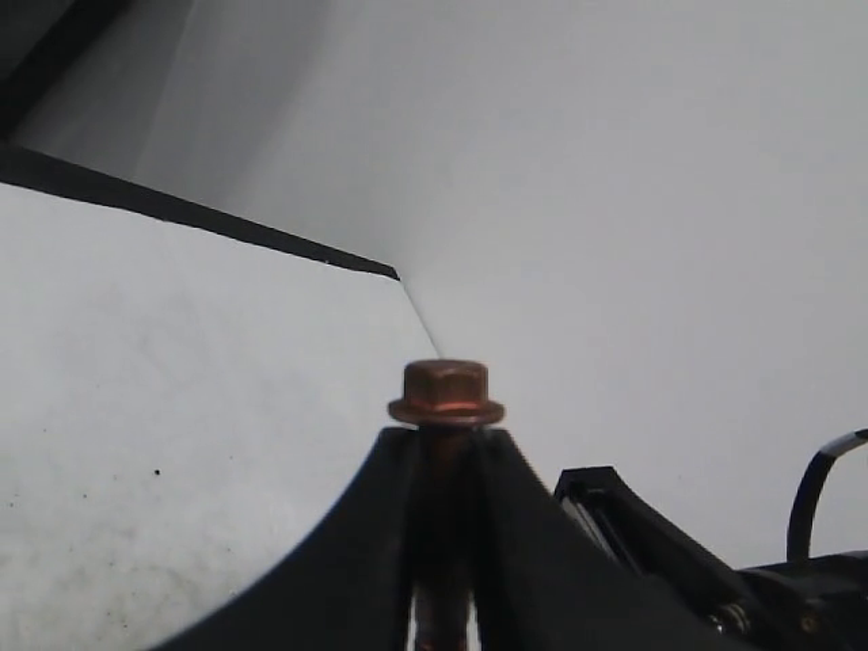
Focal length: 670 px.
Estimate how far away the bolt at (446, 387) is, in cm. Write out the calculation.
Real span ≈ 1.0 cm
Edge pixels: (446, 360), (446, 425)
Span in the image = 425 − 360 = 65 px
Distance from the camera = focal length × real span / span in the image = 670 × 1.0 / 65 = 10.3 cm
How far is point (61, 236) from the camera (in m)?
0.470
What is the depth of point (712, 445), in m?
0.697
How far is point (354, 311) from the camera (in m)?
0.752
